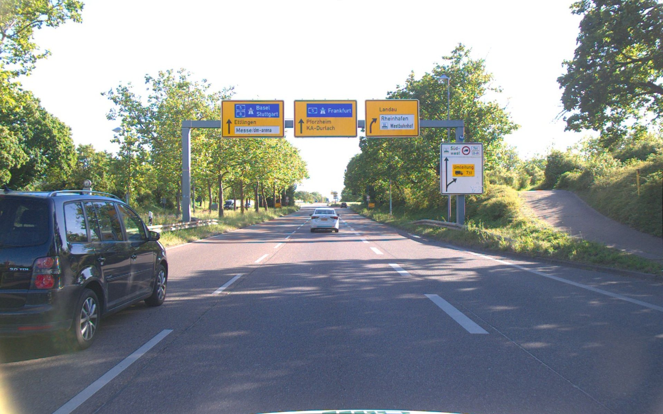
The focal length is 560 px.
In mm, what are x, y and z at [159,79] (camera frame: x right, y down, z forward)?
(-12580, -8406, 39512)

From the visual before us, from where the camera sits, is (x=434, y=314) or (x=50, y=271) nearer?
(x=50, y=271)

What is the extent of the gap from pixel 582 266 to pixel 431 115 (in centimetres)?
2304

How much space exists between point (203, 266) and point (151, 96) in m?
30.3

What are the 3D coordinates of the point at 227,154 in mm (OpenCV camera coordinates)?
(-9782, -4181, 49862)

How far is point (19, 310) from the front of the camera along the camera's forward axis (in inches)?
184

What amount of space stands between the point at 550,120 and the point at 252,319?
16556mm

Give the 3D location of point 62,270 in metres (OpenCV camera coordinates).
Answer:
(-2.65, 0.62, 5.38)

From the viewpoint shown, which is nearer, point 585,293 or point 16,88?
point 585,293

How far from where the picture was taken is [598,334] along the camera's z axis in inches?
278

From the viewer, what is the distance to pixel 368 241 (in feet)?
87.8

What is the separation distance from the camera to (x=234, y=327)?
721 cm

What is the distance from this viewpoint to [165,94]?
39.8 metres

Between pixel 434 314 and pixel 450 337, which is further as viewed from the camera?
pixel 434 314

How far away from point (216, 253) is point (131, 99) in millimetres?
22999

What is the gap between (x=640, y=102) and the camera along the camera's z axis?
20.9 metres

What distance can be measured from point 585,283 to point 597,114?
1041 cm

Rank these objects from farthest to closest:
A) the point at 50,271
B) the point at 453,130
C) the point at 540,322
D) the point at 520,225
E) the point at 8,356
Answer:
the point at 453,130 > the point at 520,225 > the point at 540,322 > the point at 50,271 > the point at 8,356

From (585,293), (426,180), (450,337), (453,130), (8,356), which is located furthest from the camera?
(426,180)

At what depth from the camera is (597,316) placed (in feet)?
27.5

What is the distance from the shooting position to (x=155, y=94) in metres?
37.7

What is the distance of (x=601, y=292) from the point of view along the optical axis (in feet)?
35.6

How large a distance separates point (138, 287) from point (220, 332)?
56.6 inches
